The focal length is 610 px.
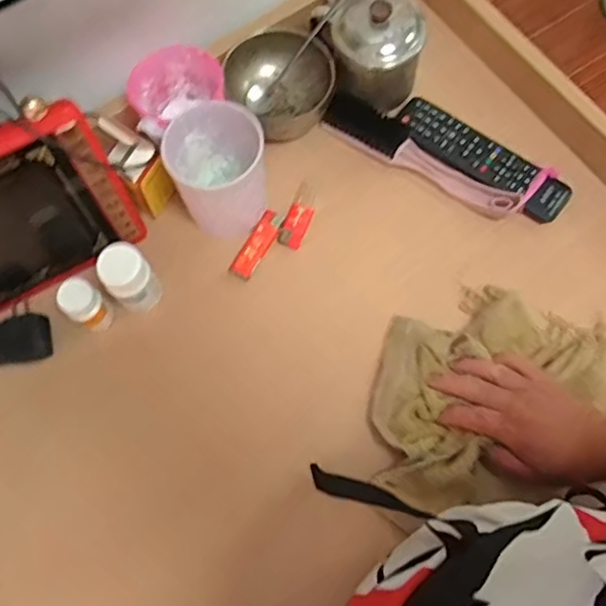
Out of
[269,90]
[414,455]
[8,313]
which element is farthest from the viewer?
[269,90]

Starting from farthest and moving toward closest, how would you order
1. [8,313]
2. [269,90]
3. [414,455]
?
[269,90] > [8,313] > [414,455]

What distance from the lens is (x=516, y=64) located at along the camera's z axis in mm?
649

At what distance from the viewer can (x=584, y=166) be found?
2.119 feet

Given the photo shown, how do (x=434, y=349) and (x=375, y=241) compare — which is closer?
(x=434, y=349)

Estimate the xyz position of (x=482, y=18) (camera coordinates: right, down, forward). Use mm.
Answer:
(194, -307, 661)

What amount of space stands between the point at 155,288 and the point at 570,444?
1.285ft

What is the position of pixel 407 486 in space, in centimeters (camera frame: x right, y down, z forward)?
(9.2, 16.1, 53.7)

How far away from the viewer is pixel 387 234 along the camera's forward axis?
63.6 cm

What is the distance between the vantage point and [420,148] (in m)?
0.654

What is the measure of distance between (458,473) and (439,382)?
82 mm

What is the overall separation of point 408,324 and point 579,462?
0.192 meters

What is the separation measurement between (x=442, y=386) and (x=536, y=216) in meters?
0.205

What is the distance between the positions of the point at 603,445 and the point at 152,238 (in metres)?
0.457

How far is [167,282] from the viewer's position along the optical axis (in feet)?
2.078

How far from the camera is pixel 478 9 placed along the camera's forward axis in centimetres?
65.8

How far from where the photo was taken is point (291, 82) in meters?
0.672

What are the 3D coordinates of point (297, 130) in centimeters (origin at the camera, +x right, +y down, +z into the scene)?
(-0.6, -18.0, 63.7)

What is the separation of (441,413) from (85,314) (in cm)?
34.0

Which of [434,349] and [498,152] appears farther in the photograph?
[498,152]

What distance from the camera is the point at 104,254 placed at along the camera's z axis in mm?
552

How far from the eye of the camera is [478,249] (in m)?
0.628

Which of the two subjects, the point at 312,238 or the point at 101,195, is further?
the point at 312,238
